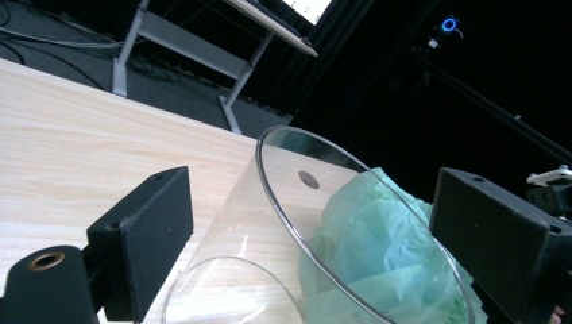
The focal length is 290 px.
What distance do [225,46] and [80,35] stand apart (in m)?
0.980

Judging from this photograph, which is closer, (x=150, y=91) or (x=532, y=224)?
(x=532, y=224)

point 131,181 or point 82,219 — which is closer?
point 82,219

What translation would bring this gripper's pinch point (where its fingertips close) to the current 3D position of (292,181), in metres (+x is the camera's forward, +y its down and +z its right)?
(0.112, 0.007, -0.005)

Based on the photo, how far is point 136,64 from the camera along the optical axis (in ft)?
6.685

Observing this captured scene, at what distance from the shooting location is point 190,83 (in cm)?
234.5

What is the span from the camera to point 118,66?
177.1 centimetres

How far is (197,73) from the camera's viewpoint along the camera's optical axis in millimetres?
2504

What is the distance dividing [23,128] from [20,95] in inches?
2.17

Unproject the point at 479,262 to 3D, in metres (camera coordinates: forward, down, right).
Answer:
(0.084, 0.029, 0.056)

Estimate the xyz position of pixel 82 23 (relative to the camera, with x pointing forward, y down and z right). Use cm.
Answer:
(193.3, -92.2, -135.3)

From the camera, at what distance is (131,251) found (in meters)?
0.064

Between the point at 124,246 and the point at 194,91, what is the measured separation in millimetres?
2386

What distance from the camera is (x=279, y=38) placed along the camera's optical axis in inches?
102.52

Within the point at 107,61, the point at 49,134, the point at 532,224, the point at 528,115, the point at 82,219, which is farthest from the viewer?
the point at 107,61

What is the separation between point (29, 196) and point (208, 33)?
7.461 feet

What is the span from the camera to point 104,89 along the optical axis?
5.168ft

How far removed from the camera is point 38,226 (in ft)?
0.721

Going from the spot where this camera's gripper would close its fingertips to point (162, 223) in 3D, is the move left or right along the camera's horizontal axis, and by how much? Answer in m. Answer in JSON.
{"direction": "left", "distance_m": 0.043}

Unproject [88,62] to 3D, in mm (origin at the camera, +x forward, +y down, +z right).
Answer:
(1671, -572, -1138)

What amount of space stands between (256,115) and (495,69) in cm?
187.0

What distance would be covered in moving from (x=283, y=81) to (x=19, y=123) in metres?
2.741

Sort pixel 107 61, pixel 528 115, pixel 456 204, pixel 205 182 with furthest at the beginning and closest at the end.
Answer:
1. pixel 107 61
2. pixel 528 115
3. pixel 205 182
4. pixel 456 204

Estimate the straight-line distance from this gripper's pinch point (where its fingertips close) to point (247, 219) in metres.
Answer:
0.049

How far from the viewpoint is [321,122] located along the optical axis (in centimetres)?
185.1

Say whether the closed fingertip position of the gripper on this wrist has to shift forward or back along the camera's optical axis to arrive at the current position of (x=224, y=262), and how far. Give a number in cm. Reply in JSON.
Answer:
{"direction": "forward", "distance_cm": 4.3}

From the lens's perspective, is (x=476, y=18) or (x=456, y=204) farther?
(x=476, y=18)
